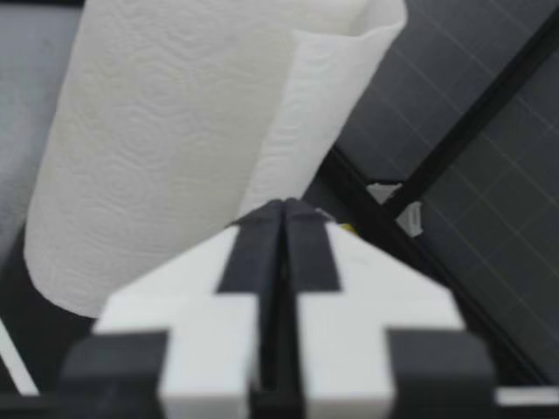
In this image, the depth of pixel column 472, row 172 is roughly 61.0 centimetres.
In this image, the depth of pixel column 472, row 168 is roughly 61.0 centimetres.
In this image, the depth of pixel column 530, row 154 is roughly 56.2 centimetres.
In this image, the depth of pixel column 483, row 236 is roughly 61.3 centimetres.
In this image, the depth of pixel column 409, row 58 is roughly 63.8 centimetres.
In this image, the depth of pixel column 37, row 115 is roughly 51.4 centimetres.
